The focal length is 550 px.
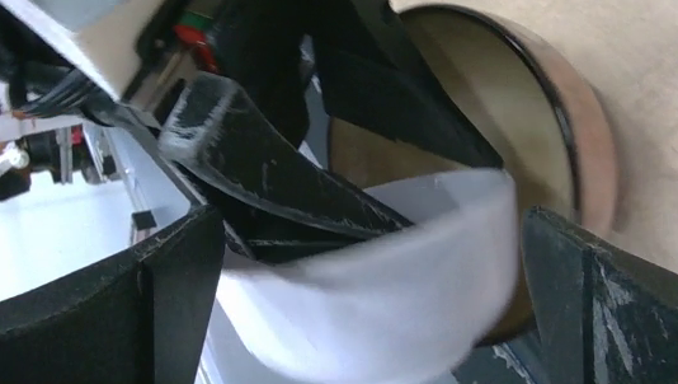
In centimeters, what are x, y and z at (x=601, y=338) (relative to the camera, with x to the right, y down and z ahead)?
(4.7, 2.6, 9.6)

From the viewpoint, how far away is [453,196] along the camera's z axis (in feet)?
0.732

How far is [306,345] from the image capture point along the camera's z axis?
163mm

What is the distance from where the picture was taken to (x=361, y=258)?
6.03 inches

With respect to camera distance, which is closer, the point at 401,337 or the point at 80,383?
the point at 80,383

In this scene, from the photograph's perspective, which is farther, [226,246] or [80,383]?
[226,246]

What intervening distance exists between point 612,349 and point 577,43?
160 millimetres

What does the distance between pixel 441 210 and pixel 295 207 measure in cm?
9.0

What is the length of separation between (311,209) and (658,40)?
140 millimetres

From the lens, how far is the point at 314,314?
6.22 inches

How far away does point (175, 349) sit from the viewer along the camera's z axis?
117 mm

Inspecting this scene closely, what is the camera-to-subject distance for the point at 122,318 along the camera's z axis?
0.305 ft

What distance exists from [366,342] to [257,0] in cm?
10.0

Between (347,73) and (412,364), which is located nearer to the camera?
(412,364)

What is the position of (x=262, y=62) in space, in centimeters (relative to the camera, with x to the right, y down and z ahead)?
(-2.3, -3.8, 16.4)

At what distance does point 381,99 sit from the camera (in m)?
0.203

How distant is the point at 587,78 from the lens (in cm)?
21.5

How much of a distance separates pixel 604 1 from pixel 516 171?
0.246ft

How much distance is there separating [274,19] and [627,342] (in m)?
0.125

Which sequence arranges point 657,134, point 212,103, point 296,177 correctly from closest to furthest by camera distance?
point 212,103 → point 296,177 → point 657,134

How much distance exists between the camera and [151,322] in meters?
0.104

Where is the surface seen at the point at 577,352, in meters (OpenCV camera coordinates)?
(0.047, 0.032, 0.108)

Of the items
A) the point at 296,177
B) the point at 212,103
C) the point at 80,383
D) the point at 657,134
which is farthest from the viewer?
the point at 657,134
